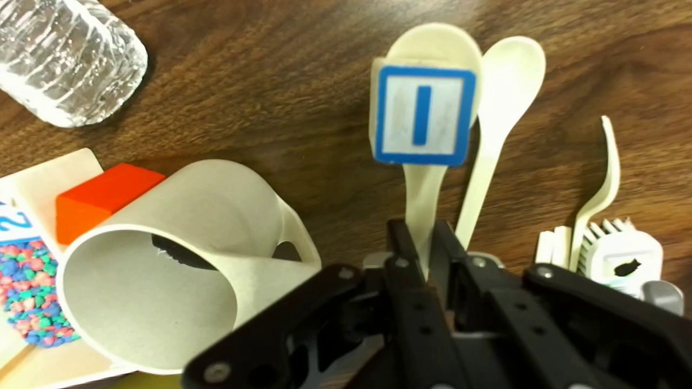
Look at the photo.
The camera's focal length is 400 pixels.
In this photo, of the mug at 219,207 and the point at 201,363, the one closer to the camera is the point at 201,363.
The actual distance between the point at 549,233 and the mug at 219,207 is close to 21 centimeters.
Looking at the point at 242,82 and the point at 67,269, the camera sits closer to the point at 67,269.
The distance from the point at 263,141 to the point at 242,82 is 4 centimeters.
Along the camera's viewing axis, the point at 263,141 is 25 centimeters out.
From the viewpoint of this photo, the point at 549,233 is 26 centimeters away.
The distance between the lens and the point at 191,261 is 23 centimeters.
